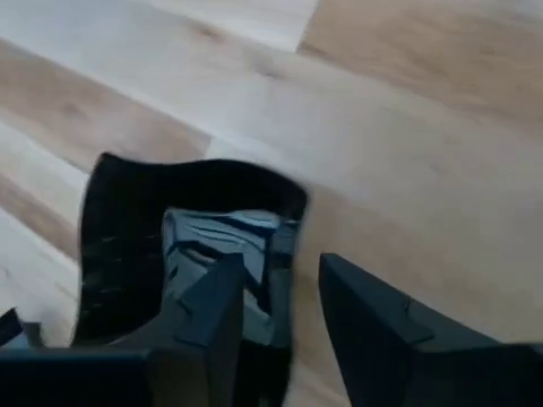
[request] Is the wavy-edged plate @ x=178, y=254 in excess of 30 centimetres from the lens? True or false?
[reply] false
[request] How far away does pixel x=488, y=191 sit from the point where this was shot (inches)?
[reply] 5.0 inches
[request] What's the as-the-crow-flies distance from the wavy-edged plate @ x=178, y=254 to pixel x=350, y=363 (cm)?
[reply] 9.0 centimetres
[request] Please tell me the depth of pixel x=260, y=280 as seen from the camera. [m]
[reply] 0.139 metres
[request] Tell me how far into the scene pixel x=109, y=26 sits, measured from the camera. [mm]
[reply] 180 millimetres
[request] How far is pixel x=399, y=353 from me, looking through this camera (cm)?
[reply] 6.2 centimetres
